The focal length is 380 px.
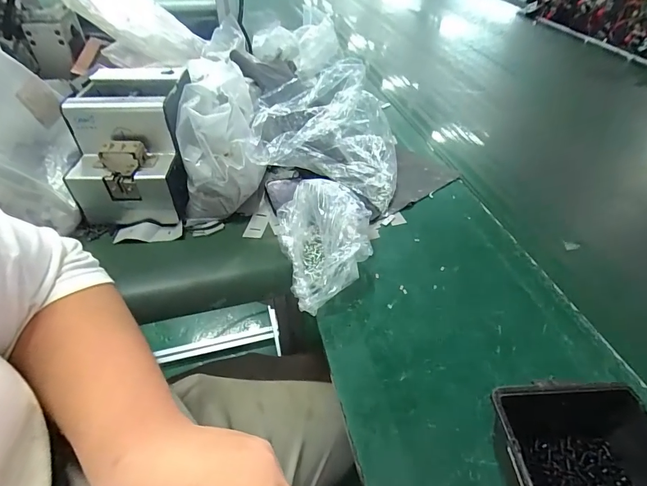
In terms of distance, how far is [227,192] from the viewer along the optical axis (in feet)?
1.64

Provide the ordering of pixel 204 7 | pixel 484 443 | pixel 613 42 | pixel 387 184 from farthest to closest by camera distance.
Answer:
pixel 204 7
pixel 613 42
pixel 387 184
pixel 484 443

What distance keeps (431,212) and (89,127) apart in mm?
474

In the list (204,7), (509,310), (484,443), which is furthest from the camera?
(204,7)

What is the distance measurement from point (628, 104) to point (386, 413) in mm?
1141

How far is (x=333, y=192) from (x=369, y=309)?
149mm

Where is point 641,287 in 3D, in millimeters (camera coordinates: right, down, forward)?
(898, 125, 1083)

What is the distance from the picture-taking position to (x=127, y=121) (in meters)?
0.48

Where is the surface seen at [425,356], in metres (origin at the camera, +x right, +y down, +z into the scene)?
(0.104, 0.115, 0.388)

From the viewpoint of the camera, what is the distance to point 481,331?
41.2 centimetres

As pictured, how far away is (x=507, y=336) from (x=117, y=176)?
1.604ft

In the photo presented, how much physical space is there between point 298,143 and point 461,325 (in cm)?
31.1

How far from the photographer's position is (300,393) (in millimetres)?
520

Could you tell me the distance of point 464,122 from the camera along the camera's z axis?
97.8 centimetres

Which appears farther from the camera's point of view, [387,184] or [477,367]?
[387,184]

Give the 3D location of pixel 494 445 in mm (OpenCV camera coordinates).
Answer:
(146, 173, 327)

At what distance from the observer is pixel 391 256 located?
49.3 centimetres

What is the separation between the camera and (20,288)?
27.6 centimetres

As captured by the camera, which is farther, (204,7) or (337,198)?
(204,7)

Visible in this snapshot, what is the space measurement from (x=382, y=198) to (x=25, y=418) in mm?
456

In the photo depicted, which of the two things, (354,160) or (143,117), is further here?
(354,160)

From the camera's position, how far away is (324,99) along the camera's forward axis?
1.885 feet

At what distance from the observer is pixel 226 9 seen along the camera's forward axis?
2.555 feet
